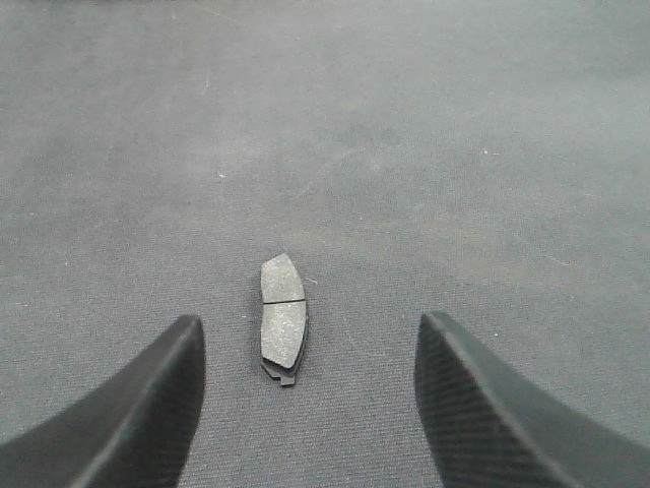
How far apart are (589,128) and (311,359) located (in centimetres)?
42.0

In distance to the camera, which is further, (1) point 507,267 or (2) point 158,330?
(1) point 507,267

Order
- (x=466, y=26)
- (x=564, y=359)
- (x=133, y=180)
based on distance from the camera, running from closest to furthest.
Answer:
(x=564, y=359), (x=133, y=180), (x=466, y=26)

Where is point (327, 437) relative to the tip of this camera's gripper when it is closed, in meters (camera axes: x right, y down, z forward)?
(0.009, 0.108, 0.201)

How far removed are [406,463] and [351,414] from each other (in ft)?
0.145

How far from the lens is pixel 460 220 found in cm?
45.7

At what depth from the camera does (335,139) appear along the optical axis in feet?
1.778

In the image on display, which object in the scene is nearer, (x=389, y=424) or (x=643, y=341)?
(x=389, y=424)

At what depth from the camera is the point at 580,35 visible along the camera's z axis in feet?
2.381

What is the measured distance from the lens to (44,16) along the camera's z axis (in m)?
0.748

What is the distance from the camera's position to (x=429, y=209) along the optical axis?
0.467 m

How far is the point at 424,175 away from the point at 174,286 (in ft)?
0.860

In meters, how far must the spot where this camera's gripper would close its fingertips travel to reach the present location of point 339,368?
0.246

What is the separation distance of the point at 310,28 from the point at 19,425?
0.605m

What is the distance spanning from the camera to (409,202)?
473 millimetres

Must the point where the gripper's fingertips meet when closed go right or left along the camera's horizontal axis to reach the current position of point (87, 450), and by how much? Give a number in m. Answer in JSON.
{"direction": "left", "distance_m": 0.029}

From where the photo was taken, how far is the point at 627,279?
41.2cm

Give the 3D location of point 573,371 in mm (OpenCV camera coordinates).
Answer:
(184, 105, 356)

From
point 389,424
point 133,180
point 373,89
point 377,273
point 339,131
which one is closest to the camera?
point 389,424

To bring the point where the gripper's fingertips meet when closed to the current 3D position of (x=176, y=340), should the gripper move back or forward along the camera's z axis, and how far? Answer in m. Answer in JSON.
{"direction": "back", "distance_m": 0.020}

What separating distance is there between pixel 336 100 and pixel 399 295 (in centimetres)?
28.7

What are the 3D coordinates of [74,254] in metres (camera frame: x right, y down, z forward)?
(-0.200, 0.027, 0.424)

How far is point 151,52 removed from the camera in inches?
26.54

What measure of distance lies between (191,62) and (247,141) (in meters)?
0.192

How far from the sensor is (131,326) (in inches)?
14.80

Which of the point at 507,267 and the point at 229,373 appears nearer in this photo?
the point at 229,373

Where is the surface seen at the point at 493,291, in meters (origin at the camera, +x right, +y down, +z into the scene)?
(0.144, 0.055, 0.403)
